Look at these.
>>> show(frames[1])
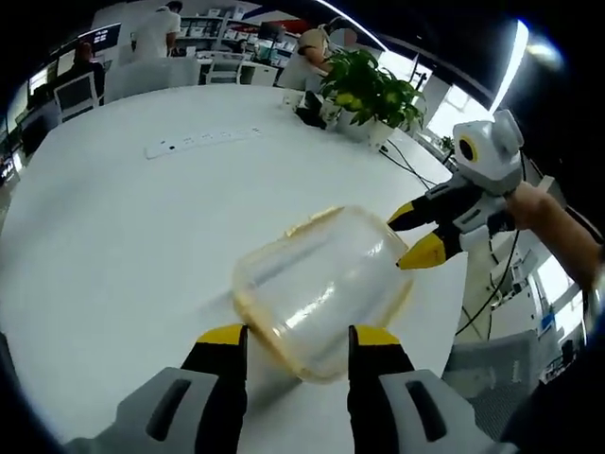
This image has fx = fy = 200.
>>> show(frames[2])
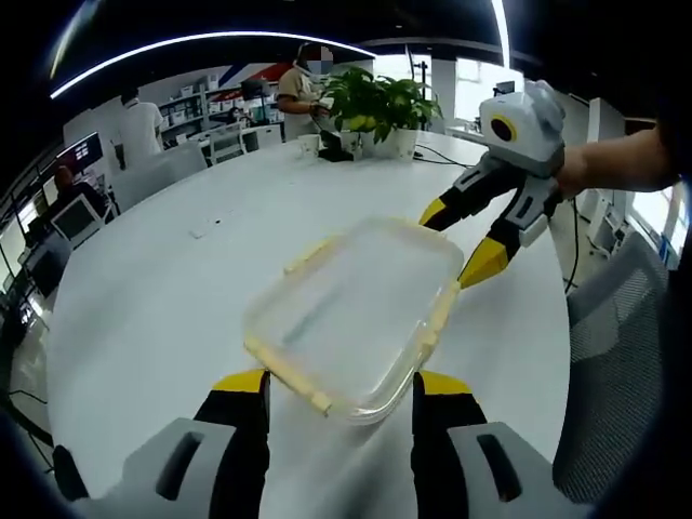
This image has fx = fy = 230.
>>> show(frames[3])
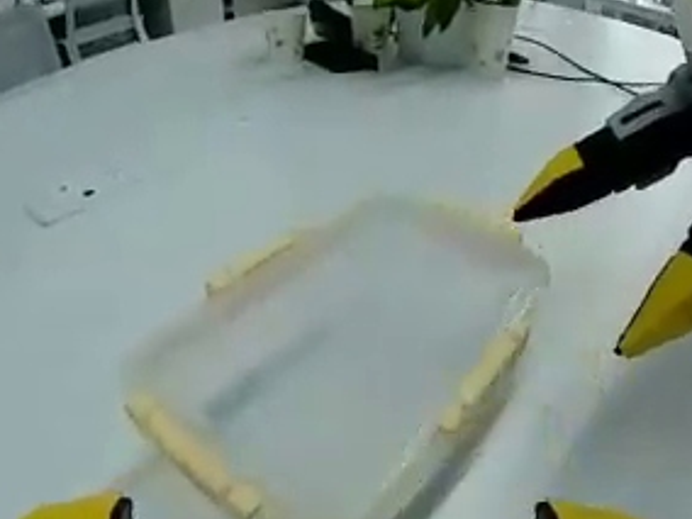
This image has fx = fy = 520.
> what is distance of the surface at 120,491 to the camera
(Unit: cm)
20
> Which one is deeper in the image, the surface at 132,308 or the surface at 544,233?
surface at 544,233
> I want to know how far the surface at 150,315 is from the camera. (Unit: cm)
30
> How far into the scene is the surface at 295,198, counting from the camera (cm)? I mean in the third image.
41
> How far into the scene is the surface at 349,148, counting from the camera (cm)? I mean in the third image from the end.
55
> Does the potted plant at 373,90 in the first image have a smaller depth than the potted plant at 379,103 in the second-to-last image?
yes
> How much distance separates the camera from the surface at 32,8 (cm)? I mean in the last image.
83
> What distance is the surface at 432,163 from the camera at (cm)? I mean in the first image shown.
107
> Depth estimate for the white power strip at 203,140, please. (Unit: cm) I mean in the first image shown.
33
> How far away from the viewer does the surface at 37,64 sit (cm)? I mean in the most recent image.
85
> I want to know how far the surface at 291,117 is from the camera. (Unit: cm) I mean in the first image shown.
57
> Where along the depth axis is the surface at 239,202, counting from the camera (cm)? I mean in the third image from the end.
26
